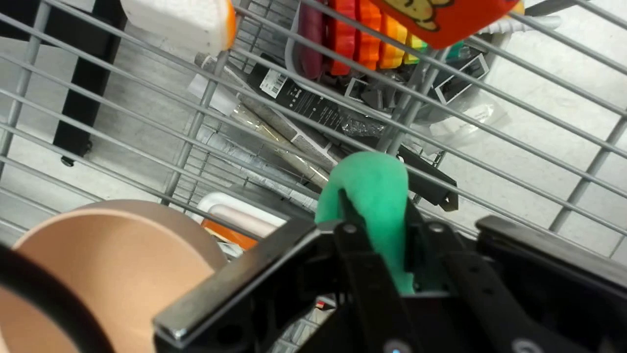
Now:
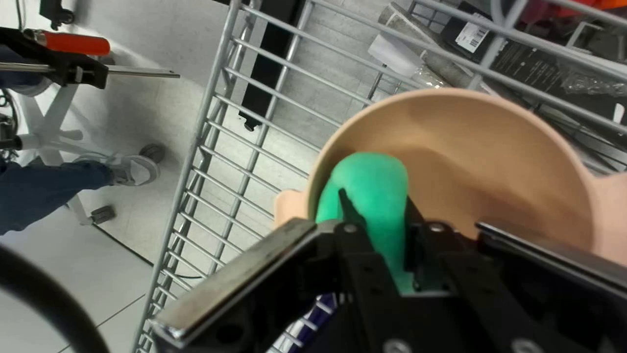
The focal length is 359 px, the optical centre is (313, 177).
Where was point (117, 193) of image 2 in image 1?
out of view
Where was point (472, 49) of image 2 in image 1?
[274, 95]
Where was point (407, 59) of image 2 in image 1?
[226, 97]
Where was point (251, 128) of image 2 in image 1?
[69, 163]
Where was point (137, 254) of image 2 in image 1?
out of view
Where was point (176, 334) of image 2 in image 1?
on the gripper
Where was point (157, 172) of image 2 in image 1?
out of view
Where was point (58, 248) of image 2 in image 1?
out of view
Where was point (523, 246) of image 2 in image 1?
on the gripper
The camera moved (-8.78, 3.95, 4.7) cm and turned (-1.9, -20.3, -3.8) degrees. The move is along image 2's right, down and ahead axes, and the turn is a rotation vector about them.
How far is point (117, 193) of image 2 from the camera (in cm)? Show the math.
Same point in image 1: out of view, so can't triangulate
Depth by eye ~ 127.2 cm
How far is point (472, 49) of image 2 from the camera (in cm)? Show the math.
Same point in image 1: (274, 95)
Lens distortion: small
With the camera's turn undone = (274, 95) rotated by (1.9, 20.3, 3.8) degrees = (410, 82)
Parallax in x = 410 - 472 = -62 px
Pixels from centre = 410 - 313 = 97 px
Depth = (focal length * move right - pixels from centre * move ahead) / parallax = (359 * (-8.78) - 97 * 4.7) / (-62) = (-3152.02 - 455.9) / (-62) = -3607.92 / (-62) = 58.2 cm
